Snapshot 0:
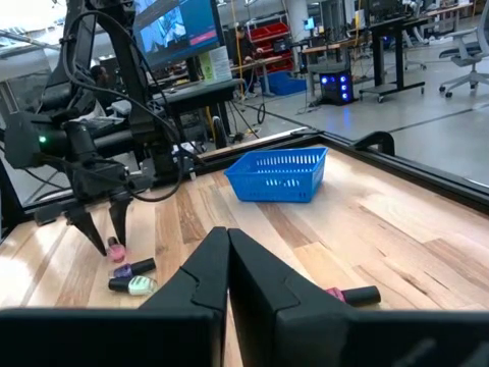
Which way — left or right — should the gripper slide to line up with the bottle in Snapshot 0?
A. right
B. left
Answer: B
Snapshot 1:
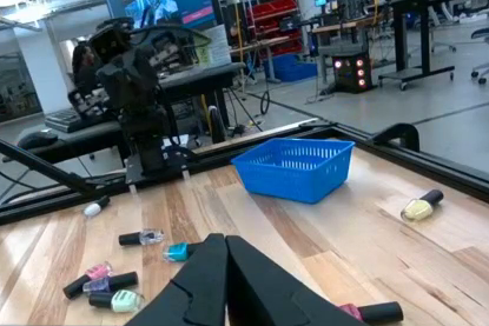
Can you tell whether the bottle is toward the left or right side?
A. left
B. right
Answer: A
